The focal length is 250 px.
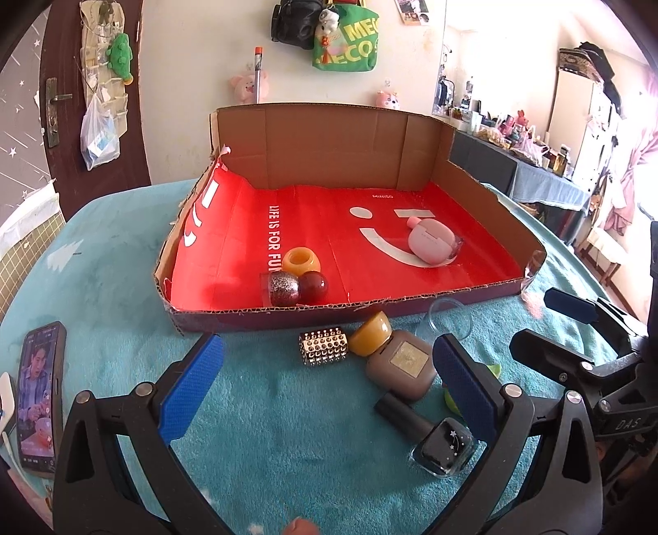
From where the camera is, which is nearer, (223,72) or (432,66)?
(223,72)

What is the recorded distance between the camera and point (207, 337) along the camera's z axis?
3.85 inches

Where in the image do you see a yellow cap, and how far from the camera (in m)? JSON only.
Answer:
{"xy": [371, 335], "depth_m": 0.166}

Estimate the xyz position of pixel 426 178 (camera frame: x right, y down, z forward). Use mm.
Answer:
(176, -148, 409)

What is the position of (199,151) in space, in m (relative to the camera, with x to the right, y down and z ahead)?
(-0.728, -0.638, 1.224)

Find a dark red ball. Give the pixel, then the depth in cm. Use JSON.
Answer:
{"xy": [313, 286], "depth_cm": 20.3}

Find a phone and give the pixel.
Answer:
(41, 399)

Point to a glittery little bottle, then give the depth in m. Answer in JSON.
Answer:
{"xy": [284, 289], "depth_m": 0.194}

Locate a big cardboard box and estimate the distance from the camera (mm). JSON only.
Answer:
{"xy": [329, 140], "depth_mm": 344}

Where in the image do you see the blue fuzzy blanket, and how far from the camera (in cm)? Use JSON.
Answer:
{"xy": [288, 432], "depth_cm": 13.3}

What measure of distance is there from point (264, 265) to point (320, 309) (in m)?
0.106

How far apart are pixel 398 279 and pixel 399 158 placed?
232 mm

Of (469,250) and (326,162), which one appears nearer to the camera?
(469,250)

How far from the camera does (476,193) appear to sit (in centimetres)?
30.0

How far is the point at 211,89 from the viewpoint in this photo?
3.324 feet

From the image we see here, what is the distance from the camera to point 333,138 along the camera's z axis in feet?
1.123

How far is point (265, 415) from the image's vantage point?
140mm

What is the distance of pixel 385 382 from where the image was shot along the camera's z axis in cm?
15.4

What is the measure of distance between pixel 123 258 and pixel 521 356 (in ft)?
1.262

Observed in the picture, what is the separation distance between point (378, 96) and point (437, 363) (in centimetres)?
146.6

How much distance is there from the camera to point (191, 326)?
168 millimetres

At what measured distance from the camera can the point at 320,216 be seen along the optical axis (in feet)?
1.052

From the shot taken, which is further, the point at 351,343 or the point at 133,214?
the point at 133,214
